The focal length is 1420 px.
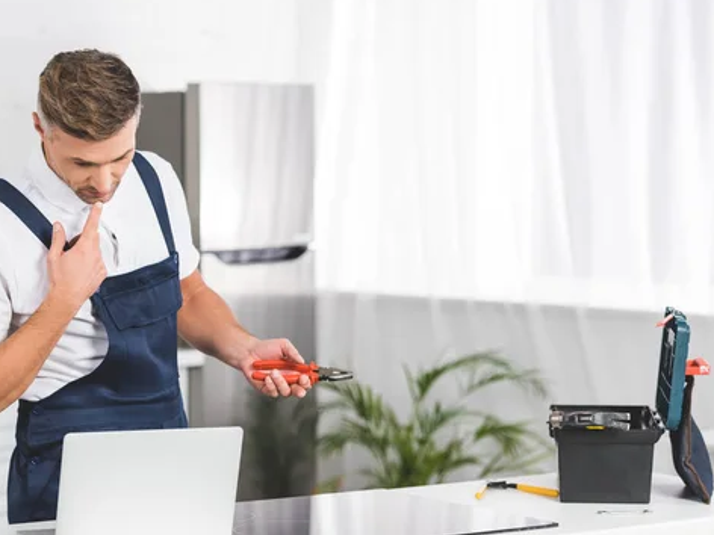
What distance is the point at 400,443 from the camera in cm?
511

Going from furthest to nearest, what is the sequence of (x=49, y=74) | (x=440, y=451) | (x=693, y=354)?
(x=440, y=451) > (x=693, y=354) > (x=49, y=74)

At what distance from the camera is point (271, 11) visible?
5869mm

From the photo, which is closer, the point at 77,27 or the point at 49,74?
the point at 49,74

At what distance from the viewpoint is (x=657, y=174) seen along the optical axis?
174 inches

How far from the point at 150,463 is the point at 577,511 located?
2.87 ft

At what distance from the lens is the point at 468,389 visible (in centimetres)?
500

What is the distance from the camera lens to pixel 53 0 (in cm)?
522

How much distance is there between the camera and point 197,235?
16.2ft

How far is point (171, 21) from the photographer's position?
5.57 metres

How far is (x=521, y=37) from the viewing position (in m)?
4.89

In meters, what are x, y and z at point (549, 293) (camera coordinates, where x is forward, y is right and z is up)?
(4.80, 0.65, -0.09)

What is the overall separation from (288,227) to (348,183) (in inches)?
20.3

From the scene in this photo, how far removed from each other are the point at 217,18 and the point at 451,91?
112 cm

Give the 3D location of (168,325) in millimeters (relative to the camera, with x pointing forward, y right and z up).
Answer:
(2744, -364, -113)

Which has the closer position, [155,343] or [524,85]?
[155,343]

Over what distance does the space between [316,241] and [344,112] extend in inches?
21.4

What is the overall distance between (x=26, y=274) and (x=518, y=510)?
39.3 inches

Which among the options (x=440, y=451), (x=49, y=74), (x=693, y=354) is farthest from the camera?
(x=440, y=451)

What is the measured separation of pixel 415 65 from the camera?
209 inches

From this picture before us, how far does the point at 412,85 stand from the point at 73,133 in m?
3.00

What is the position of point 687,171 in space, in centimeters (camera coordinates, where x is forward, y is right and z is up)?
(432, 100, 29)
